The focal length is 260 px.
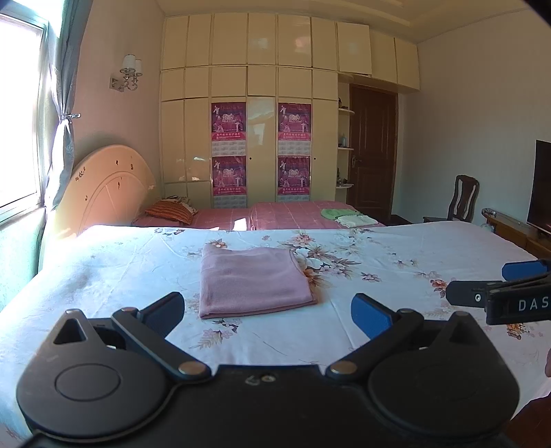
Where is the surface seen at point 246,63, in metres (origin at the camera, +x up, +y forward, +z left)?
(1.913, 2.417, 0.253)

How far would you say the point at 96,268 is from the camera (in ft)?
1.993

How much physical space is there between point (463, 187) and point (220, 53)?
311.7cm

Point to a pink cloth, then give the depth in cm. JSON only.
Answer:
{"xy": [253, 281], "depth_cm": 56.9}

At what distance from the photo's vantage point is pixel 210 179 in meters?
2.842

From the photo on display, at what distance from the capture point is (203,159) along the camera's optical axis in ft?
9.026

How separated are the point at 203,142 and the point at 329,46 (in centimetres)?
192.2

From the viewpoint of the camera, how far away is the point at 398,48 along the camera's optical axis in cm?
248.5

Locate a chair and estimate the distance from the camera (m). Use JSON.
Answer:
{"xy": [463, 200], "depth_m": 2.266}

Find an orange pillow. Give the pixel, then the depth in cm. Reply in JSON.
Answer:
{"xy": [169, 210], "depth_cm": 201.8}

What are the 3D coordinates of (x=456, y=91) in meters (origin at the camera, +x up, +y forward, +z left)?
(1.695, 2.071, -2.223)

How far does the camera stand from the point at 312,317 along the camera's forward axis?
491mm

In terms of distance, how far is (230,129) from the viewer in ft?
8.780

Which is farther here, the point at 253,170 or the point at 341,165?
the point at 341,165

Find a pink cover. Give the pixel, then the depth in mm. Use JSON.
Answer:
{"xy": [276, 215], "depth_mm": 2038}

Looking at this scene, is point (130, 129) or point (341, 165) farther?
point (341, 165)

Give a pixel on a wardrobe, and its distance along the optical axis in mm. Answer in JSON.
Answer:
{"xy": [262, 138], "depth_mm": 2760}

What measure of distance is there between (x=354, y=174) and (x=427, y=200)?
3.678 feet

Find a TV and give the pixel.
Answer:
[542, 186]

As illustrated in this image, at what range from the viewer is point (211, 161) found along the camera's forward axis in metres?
2.775

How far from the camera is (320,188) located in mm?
3046

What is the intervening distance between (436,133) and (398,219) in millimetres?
1500

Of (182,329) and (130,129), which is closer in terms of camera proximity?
(182,329)
